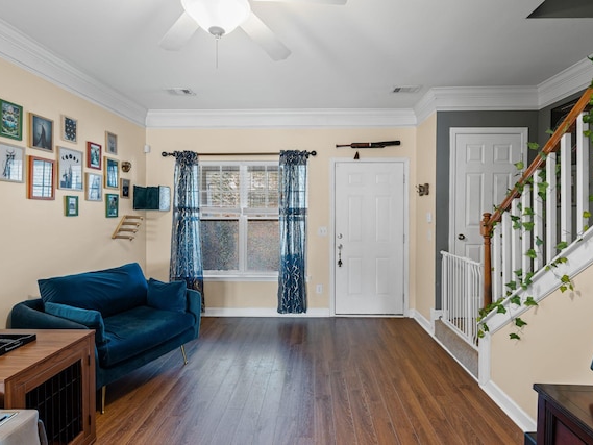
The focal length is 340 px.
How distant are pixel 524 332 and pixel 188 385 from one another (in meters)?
2.41

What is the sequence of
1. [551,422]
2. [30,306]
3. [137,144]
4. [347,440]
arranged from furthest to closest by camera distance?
[137,144] > [30,306] > [347,440] > [551,422]

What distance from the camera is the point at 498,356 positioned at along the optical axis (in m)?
2.41

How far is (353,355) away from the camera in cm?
317

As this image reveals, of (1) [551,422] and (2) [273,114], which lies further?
(2) [273,114]

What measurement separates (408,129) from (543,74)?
1443 millimetres

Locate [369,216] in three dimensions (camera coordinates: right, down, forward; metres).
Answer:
(0.92, -0.08, 4.28)

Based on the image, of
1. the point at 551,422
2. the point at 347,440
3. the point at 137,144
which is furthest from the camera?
the point at 137,144

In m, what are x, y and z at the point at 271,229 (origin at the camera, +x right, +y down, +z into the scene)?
(-0.32, 0.09, 4.41)

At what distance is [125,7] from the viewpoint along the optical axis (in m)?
2.20

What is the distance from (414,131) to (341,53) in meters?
1.86

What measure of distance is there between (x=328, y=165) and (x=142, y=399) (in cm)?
309

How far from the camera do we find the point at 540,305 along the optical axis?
202 cm

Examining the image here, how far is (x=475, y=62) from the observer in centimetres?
292

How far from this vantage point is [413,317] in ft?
13.8

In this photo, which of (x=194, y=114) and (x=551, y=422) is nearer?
(x=551, y=422)

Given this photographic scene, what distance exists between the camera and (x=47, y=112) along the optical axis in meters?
2.85

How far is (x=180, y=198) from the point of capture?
4230 millimetres

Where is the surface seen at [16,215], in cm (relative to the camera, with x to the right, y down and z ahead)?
(-206, -5, 256)

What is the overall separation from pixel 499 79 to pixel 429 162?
1.00 metres

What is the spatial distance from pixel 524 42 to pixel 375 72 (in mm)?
1151

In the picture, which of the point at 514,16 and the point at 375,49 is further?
the point at 375,49

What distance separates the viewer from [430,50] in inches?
107
